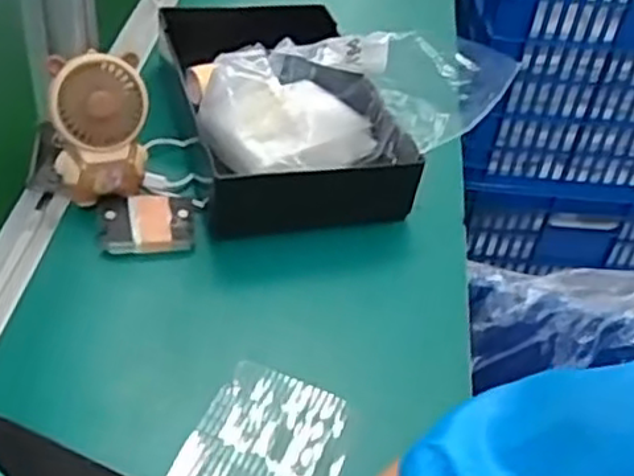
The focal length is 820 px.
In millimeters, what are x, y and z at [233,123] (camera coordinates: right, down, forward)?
(-63, -85, 612)

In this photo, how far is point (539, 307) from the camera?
774mm

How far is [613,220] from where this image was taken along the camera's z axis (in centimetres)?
121.1

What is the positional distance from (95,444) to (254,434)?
19.8 cm

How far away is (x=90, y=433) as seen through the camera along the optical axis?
618 millimetres

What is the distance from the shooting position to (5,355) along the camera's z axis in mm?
585

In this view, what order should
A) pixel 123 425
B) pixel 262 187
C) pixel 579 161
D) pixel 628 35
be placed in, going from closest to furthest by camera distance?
pixel 262 187 < pixel 123 425 < pixel 628 35 < pixel 579 161

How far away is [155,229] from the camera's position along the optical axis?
0.580 meters

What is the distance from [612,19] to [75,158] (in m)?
0.690

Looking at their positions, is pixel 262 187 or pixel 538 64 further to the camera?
pixel 538 64

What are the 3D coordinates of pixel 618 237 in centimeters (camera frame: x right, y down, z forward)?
(44.7, -0.1, 123.5)

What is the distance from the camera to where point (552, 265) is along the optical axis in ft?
4.180

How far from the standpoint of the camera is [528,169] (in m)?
1.163

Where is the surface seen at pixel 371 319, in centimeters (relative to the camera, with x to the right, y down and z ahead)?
(4.4, 6.5, 66.0)

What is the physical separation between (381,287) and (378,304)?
0.015 meters

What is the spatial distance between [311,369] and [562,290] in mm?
273

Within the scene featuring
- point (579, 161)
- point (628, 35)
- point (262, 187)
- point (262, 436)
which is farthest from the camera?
point (579, 161)

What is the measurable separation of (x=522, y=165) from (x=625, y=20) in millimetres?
249

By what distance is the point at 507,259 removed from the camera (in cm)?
128.9

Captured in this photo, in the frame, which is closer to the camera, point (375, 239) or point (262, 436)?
point (262, 436)

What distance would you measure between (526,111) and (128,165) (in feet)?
2.191

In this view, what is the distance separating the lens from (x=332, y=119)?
2.098 feet

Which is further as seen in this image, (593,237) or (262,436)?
(593,237)
